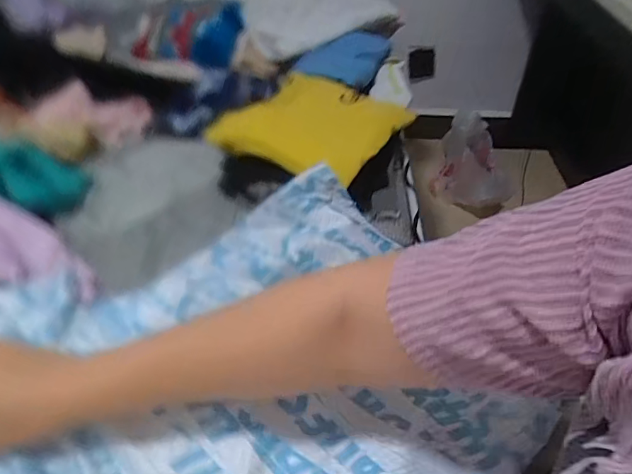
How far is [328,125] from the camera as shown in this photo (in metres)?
0.84

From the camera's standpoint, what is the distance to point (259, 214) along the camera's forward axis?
622 millimetres

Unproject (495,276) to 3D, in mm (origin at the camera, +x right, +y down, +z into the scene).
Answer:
(107, 24, 284)

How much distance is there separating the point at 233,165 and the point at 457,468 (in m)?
0.48

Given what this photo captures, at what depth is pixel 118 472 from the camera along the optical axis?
15.95 inches

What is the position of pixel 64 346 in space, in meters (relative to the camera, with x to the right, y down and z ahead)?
(-0.267, 0.116, 0.505)

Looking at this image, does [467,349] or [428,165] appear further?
[428,165]

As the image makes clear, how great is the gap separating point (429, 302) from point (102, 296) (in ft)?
1.30

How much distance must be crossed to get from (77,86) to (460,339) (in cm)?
79.7

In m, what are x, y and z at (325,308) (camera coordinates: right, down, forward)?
(0.007, 0.054, 0.362)

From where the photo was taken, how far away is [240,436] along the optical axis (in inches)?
16.70

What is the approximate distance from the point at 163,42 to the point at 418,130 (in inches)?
38.78

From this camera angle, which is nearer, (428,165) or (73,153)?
(73,153)

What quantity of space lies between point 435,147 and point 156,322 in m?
1.27

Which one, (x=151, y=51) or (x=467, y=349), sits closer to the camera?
(x=467, y=349)

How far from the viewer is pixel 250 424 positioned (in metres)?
0.43

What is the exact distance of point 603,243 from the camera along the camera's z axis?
24.1 centimetres

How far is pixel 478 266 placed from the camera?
295 millimetres

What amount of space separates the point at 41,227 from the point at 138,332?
196 millimetres

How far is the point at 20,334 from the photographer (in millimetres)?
508

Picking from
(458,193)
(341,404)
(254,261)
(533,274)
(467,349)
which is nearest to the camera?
(533,274)

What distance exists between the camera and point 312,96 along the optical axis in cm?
76.4

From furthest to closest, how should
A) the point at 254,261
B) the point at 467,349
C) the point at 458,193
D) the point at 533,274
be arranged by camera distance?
the point at 458,193 > the point at 254,261 > the point at 467,349 > the point at 533,274
